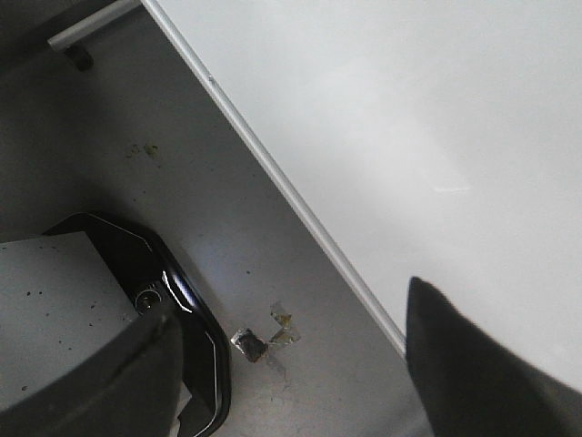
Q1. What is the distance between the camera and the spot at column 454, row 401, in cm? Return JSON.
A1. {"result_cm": 8.8}

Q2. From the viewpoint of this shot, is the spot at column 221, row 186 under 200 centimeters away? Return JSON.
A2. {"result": true}

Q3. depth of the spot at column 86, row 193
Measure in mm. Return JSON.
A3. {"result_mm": 1075}

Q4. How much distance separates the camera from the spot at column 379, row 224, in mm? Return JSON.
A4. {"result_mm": 355}

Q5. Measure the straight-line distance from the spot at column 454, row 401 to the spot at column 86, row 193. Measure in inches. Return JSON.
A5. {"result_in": 43.9}

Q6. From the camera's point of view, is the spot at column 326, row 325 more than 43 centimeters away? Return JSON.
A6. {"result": true}

